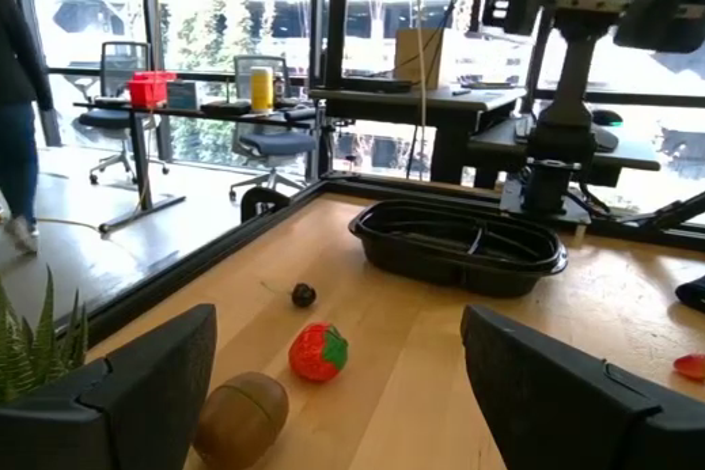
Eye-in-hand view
where's the brown fruit from the tool tip, lateral vertical and depth
(in millimeters) 44 millimeters to the left, 123 millimeters down, 112 millimeters forward.
What offset, measured in the gripper's frame, separates the fingertips from the red strawberry at <700, 367>? (in millimeters) 322 millimeters to the right, 162 millimeters down, 213 millimeters forward.
